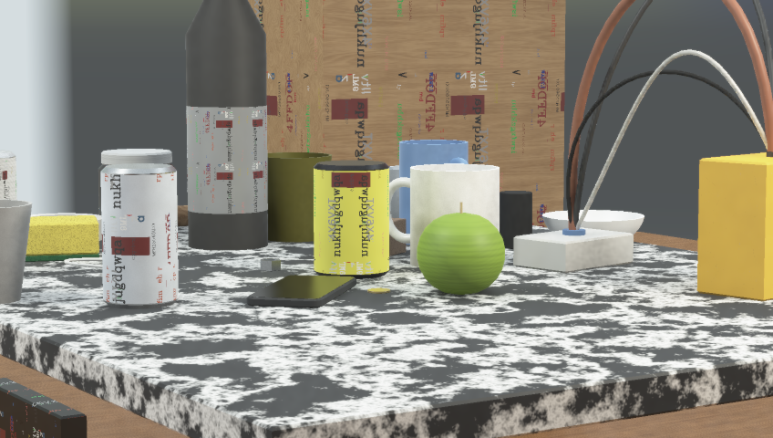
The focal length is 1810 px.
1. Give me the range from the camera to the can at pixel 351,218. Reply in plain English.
The can at pixel 351,218 sits about 1.73 m away.
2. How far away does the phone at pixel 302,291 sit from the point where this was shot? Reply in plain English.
That's 1.61 m.
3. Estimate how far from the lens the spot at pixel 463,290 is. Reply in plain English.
It's about 1.63 m away.
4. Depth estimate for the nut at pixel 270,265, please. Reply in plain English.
It's 1.80 m away.
